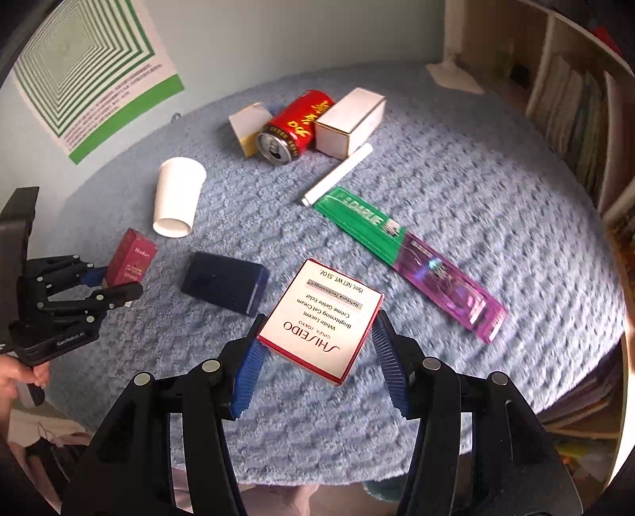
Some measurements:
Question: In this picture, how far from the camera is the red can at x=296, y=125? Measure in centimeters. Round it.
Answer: 23cm

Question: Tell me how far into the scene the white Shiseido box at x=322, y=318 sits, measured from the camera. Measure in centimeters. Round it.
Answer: 9cm

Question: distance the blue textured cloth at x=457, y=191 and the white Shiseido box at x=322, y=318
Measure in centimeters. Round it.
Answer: 22cm

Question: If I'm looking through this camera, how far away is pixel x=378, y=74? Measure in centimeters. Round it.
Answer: 36cm

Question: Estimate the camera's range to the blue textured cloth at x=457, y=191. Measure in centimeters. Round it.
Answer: 22cm

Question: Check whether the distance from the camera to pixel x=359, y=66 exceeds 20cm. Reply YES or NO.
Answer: YES

